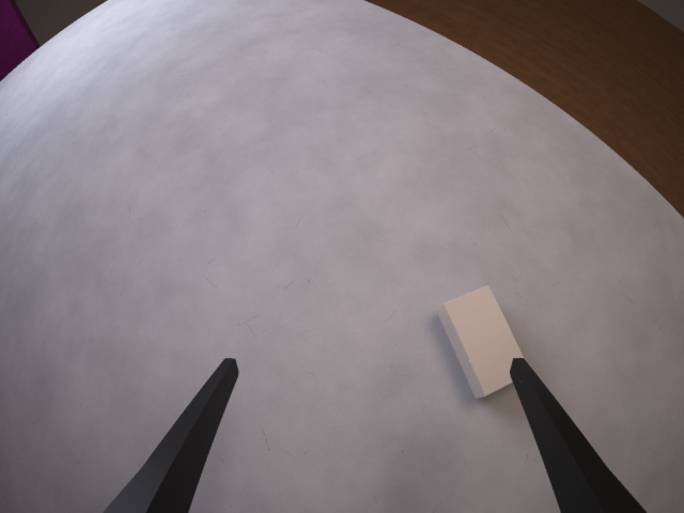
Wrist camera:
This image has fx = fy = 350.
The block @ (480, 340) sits 16 cm from the camera.
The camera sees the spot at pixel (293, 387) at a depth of 18 cm.
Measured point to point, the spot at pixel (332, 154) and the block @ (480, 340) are 16 cm apart.
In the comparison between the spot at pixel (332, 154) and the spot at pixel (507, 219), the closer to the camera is the spot at pixel (507, 219).
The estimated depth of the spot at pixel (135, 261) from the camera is 22 cm.
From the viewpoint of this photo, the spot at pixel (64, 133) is 30 cm away.
